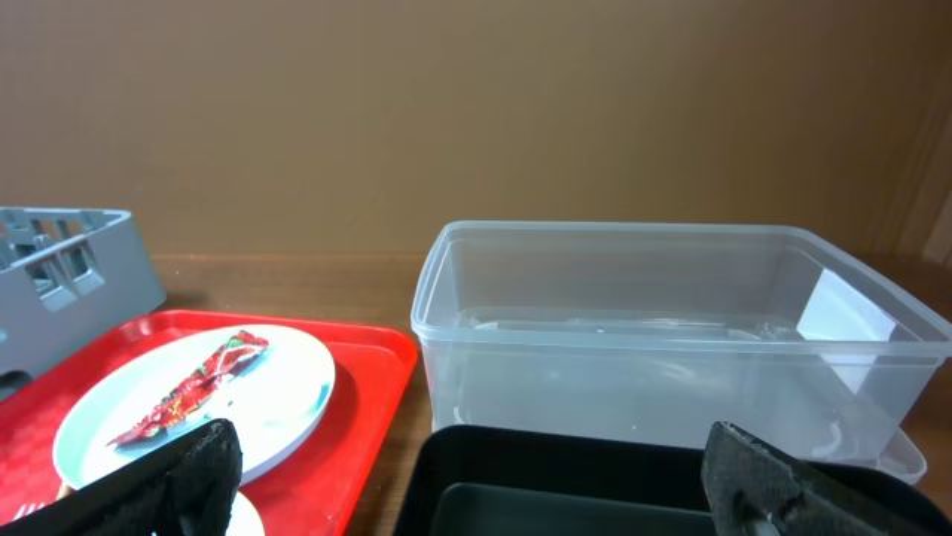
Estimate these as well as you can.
What two moves in the plane at right angles to the fingers would put the TCP in line with the black tray at (597,477)? Correction is 7.5 cm to the right and 16.3 cm down.
If the hand keeps moving straight where it points, how far until the fingertips are level with the black tray at (597,477)? 13.9 cm forward.
